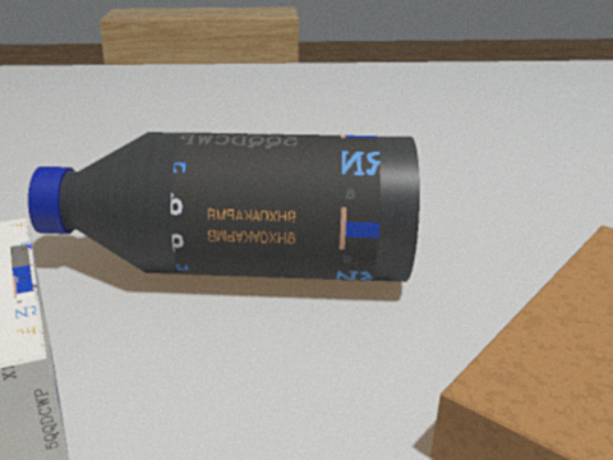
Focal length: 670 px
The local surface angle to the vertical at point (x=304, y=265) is 24 deg.
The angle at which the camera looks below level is 28 deg.
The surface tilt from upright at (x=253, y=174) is 49 deg.
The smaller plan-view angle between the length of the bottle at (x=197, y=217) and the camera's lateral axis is 1 deg.
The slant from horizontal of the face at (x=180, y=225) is 80 deg.
